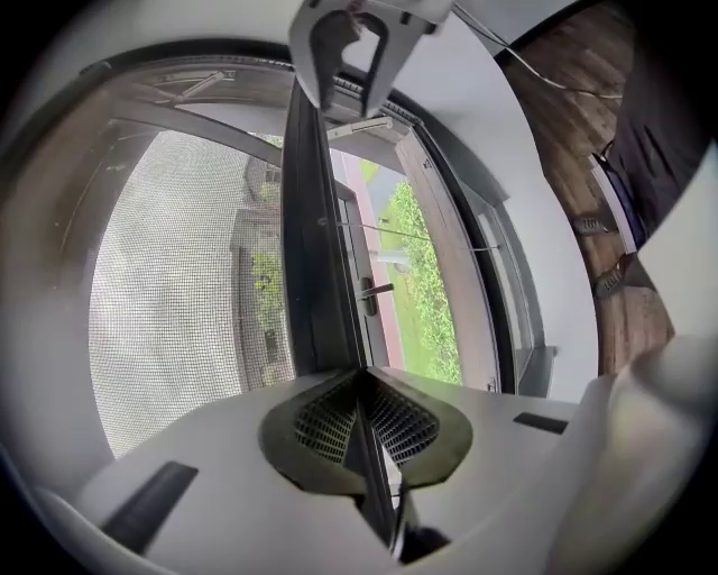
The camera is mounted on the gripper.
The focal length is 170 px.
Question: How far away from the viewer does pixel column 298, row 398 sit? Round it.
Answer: 6 cm

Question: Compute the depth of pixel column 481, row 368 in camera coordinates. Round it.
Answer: 26 cm

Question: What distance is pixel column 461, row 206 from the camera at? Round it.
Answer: 29 cm

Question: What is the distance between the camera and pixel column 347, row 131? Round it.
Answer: 35 cm

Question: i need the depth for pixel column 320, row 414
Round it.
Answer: 6 cm

